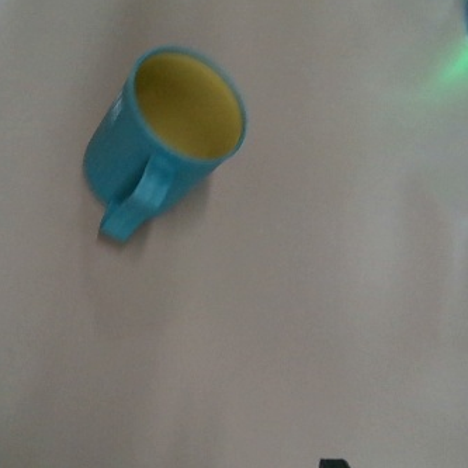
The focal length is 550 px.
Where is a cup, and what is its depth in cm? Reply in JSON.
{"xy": [144, 137], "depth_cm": 30.7}
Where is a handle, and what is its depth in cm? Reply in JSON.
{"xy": [125, 215], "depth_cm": 33.8}
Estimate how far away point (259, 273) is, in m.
0.438
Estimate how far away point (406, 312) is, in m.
0.512
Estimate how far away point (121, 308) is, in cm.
36.8
